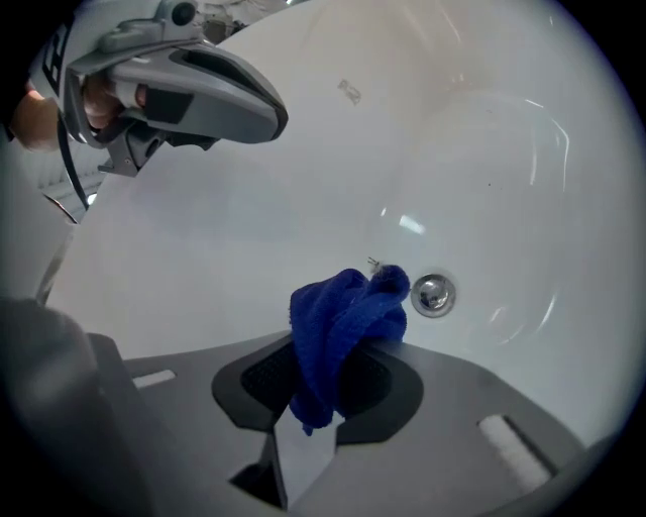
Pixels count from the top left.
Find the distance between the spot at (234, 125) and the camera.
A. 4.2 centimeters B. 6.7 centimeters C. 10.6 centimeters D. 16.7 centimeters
B. 6.7 centimeters

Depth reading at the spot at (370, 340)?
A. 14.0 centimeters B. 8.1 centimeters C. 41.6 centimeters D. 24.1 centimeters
B. 8.1 centimeters

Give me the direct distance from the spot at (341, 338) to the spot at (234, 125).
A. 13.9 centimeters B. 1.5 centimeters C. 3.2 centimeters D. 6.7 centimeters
A. 13.9 centimeters

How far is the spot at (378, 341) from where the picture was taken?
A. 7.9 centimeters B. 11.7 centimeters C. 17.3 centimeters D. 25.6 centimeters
A. 7.9 centimeters

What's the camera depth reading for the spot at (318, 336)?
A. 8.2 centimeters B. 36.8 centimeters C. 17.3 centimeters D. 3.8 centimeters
A. 8.2 centimeters

